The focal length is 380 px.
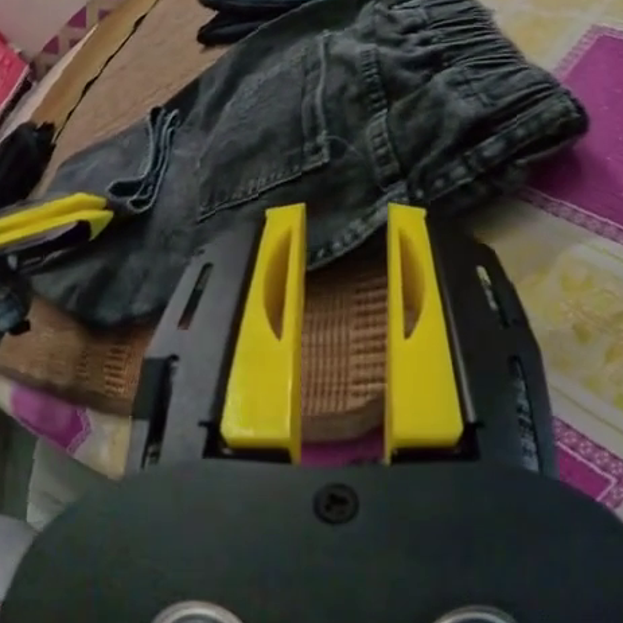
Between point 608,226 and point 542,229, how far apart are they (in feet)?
0.111

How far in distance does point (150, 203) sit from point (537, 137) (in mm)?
323

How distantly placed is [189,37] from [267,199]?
0.538 metres

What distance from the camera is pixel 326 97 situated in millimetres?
217

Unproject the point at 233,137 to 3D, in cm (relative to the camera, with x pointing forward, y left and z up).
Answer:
(27.4, 6.4, 13.3)

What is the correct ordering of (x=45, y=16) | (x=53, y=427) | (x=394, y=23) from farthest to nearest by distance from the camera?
1. (x=45, y=16)
2. (x=53, y=427)
3. (x=394, y=23)

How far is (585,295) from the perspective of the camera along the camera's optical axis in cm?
14.7

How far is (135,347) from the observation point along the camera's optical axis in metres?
0.290

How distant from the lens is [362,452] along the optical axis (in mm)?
184

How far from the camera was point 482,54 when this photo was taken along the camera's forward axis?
16.9cm

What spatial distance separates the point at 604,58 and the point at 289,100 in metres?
0.226

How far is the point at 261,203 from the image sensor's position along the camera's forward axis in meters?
0.235

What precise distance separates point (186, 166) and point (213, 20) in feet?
0.987

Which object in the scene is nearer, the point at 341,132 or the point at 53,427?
the point at 341,132

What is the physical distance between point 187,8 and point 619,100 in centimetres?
87.9

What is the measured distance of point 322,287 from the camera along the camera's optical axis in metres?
0.213

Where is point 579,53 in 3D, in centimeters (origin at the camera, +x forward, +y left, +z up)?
(17.1, -17.8, 16.0)

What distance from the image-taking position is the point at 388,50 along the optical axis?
0.650ft

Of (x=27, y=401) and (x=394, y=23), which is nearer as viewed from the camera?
(x=394, y=23)

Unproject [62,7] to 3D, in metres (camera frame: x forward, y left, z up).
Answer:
(1.401, 1.461, 1.548)

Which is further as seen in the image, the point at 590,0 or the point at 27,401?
the point at 27,401

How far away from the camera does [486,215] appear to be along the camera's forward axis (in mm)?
182

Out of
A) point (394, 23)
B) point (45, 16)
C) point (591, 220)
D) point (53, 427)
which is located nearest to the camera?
point (591, 220)
